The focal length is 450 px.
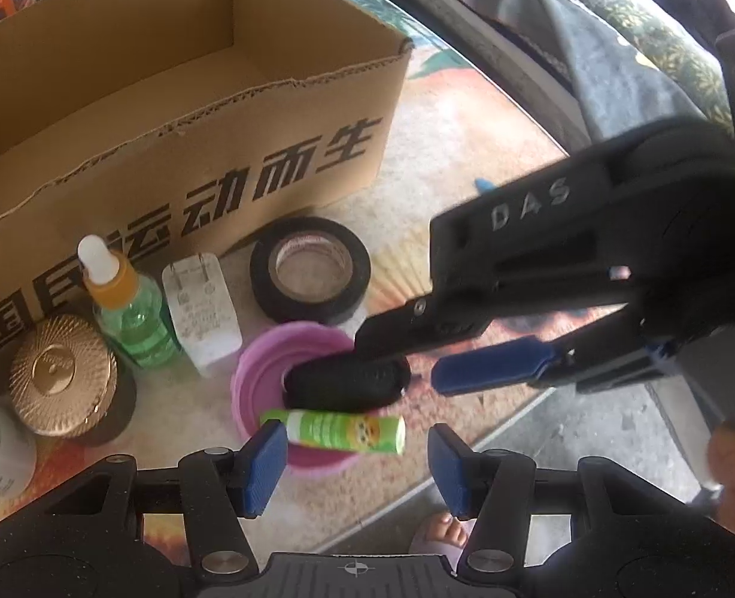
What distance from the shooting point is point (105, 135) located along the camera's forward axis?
0.274 m

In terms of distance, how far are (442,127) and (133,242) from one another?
0.796ft

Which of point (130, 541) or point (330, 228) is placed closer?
point (130, 541)

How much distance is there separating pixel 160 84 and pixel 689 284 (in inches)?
14.50

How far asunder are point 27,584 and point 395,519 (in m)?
0.194

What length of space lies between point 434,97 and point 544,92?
155mm

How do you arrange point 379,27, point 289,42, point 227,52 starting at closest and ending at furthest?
1. point 379,27
2. point 289,42
3. point 227,52

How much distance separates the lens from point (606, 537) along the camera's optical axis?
0.195 feet

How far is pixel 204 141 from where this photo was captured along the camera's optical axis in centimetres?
16.0

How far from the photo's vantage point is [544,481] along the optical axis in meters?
0.086

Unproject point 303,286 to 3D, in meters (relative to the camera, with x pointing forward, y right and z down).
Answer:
(0.243, -0.035, -0.007)

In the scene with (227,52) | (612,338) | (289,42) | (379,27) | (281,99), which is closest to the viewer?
(612,338)

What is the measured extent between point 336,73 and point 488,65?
395 millimetres

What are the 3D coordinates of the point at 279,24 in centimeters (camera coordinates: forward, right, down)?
(26.5, -5.9, -19.1)

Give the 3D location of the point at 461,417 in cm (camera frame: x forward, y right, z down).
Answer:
(22.4, 4.9, 6.1)

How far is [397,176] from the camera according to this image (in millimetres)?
293

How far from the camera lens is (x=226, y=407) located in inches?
8.15

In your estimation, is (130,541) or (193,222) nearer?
(130,541)

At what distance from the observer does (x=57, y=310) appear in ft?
0.570

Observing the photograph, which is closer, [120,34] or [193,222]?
[193,222]

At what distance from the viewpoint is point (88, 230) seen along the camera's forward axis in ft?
0.504

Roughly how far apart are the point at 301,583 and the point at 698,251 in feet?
0.340

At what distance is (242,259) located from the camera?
0.244 metres
